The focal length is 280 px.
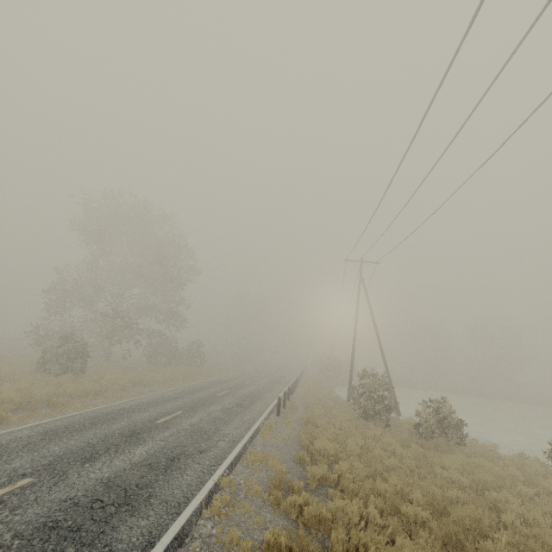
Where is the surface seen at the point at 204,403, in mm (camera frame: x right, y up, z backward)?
(-3990, -7134, -15477)

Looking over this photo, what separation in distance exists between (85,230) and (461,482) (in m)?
33.4

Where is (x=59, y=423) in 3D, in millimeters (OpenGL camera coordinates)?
(-7810, -5347, -9977)

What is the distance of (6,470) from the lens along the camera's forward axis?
6406 mm

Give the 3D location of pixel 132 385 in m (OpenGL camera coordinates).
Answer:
(-10.46, -7.95, -20.11)

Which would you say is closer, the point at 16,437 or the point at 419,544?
the point at 419,544

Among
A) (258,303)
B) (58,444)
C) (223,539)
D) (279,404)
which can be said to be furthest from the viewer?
(258,303)

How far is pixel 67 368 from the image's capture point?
65.3 ft

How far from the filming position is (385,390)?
1827 cm

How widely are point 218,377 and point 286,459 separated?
20253mm

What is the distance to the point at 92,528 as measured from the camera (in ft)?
16.2

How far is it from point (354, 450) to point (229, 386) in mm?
13436

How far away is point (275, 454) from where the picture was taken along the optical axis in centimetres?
999

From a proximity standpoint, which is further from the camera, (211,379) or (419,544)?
(211,379)

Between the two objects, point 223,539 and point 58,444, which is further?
point 58,444

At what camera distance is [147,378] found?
2181cm

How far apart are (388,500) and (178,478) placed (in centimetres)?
546

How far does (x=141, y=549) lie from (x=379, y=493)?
21.0 ft

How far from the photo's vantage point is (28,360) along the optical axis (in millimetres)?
24469

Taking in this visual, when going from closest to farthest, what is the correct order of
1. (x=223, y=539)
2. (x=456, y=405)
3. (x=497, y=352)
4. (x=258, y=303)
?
(x=223, y=539)
(x=456, y=405)
(x=497, y=352)
(x=258, y=303)

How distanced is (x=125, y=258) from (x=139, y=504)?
3332 centimetres
